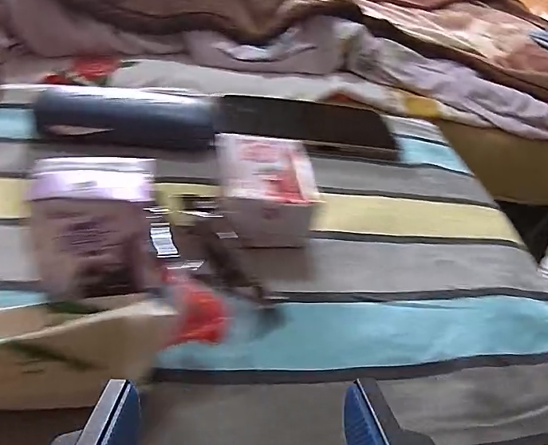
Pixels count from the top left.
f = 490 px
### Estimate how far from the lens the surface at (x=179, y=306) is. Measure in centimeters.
Roughly 20.0 centimeters.

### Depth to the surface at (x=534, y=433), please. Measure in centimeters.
Roughly 21.0 centimeters.

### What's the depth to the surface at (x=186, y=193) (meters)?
Roughly 0.288 meters.

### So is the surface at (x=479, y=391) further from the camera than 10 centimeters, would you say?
Yes.

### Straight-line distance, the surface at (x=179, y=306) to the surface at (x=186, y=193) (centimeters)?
Roughly 10.3 centimeters.

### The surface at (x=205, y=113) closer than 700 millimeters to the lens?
Yes.

